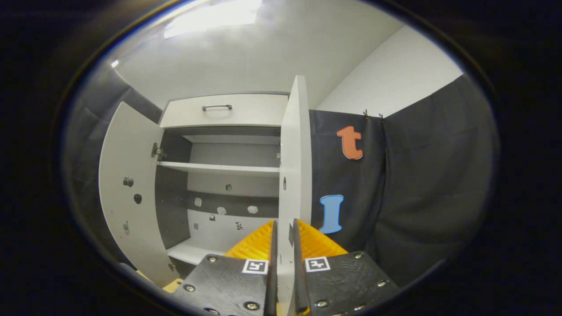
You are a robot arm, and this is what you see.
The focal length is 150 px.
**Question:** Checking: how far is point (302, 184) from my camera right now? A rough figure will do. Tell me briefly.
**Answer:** Somewhere near 16 cm.

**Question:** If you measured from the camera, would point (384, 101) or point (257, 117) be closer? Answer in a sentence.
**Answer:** The closer one is point (257, 117).

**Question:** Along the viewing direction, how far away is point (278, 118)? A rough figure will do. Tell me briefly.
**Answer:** Roughly 46 cm.

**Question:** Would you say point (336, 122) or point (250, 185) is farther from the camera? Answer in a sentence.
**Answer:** I think point (336, 122).

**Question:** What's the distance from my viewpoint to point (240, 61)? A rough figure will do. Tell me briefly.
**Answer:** Roughly 140 cm from the viewpoint.

